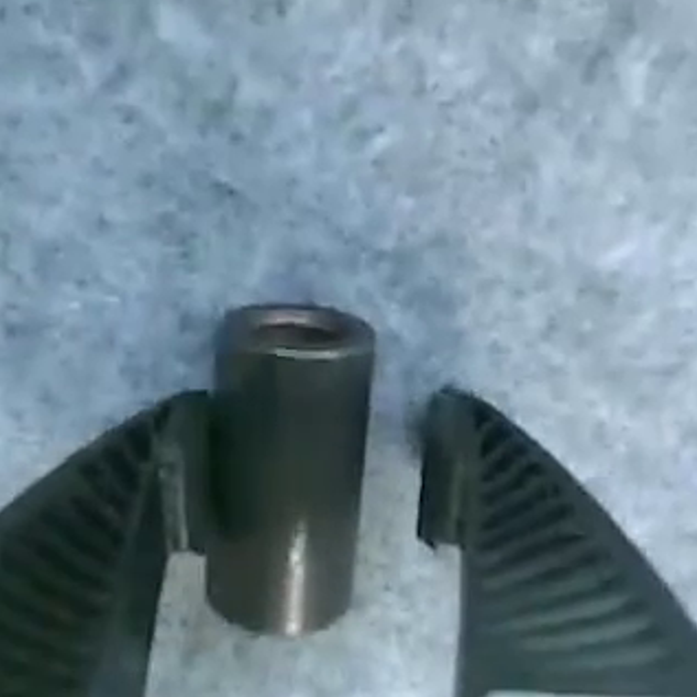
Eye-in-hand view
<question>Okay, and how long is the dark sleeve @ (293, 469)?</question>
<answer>1.6 inches</answer>
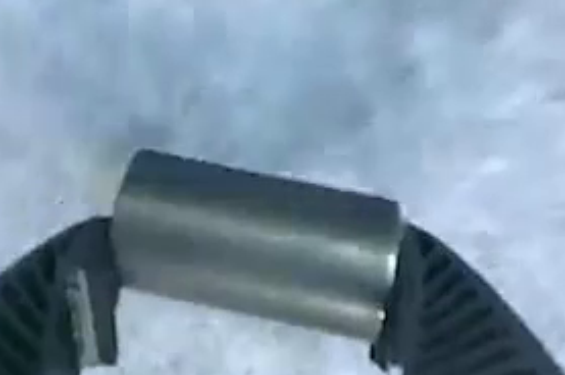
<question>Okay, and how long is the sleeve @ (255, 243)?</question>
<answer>1.4 inches</answer>
